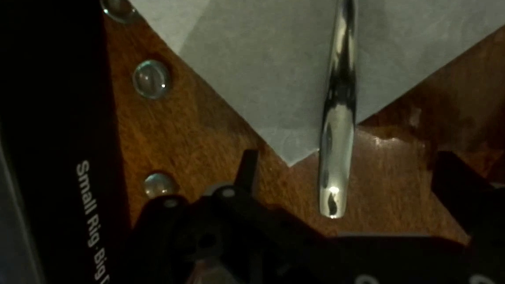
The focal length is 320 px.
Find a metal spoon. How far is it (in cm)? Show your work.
Location: (337, 156)
Edges: (327, 91), (356, 94)
Apparent size = √((356 - 327)² + (94 - 91)²) = 29 px
Real size ≈ 1.3 cm
Depth = focal length × real size / apparent size = 320 × 1.3 / 29 = 14.3 cm
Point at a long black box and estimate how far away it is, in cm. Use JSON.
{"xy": [53, 120], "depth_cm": 12.6}
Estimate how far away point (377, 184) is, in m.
0.173
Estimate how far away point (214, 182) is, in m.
0.181
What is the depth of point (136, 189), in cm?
18.6
